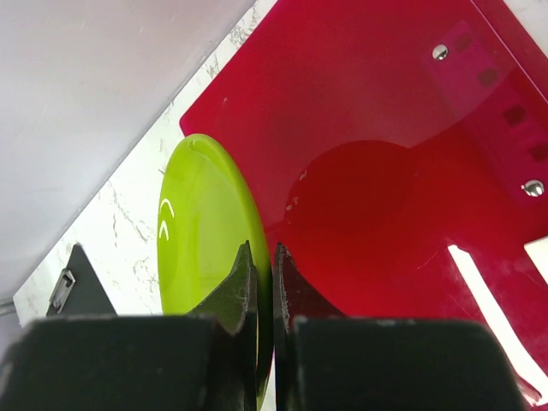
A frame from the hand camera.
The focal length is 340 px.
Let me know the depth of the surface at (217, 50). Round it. approx. 12 inches
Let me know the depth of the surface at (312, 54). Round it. approx. 9 inches
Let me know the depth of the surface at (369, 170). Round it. approx. 9 inches
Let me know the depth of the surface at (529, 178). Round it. approx. 7 inches
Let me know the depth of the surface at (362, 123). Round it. approx. 9 inches
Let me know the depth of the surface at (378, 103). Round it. approx. 8 inches
